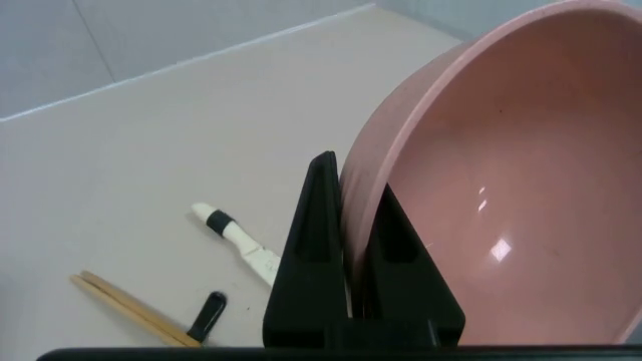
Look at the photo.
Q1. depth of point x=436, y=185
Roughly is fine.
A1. Approximately 15 centimeters.

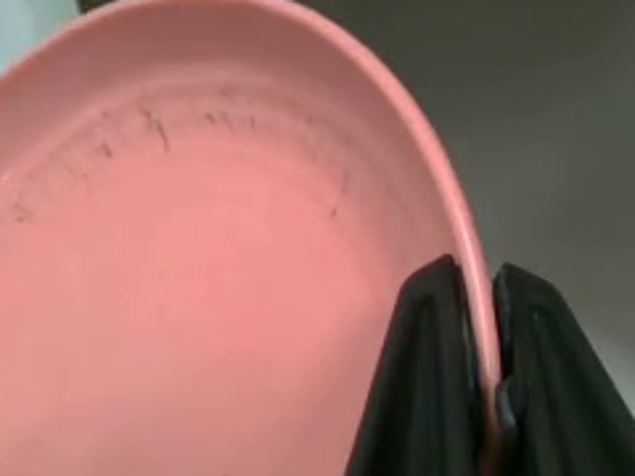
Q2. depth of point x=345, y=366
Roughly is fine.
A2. Approximately 14 centimeters.

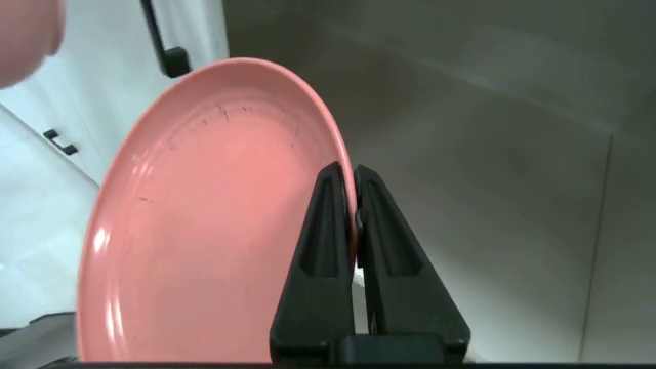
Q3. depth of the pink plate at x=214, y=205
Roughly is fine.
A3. Approximately 16 centimeters.

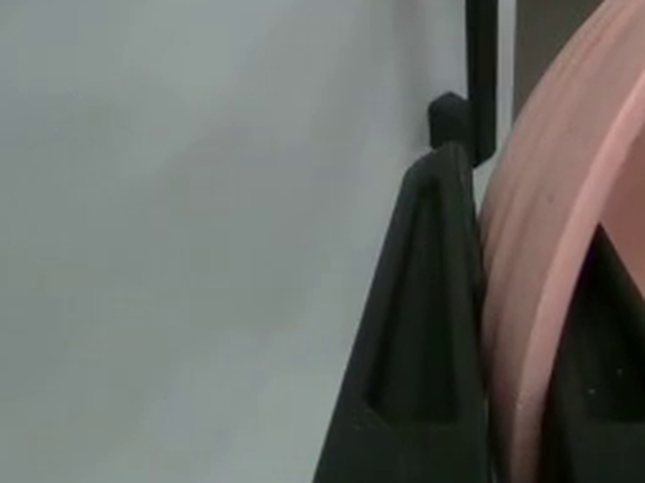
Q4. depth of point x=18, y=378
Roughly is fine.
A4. Approximately 22 centimeters.

